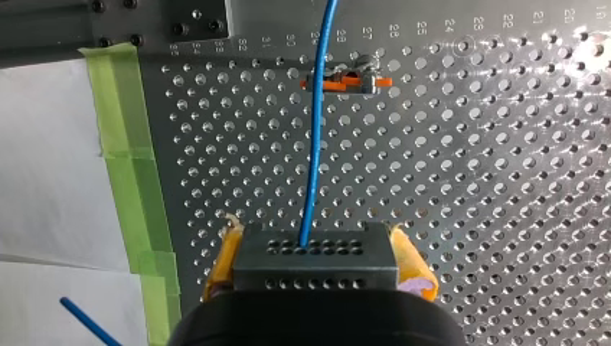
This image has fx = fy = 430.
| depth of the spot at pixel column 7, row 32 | 38.8 centimeters |
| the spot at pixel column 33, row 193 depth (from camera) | 43.2 centimeters |
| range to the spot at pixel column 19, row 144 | 41.8 centimeters |
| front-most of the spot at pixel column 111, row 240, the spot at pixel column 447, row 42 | the spot at pixel column 447, row 42 |
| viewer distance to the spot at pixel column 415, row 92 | 33.6 centimeters |
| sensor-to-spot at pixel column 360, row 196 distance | 36.9 centimeters |
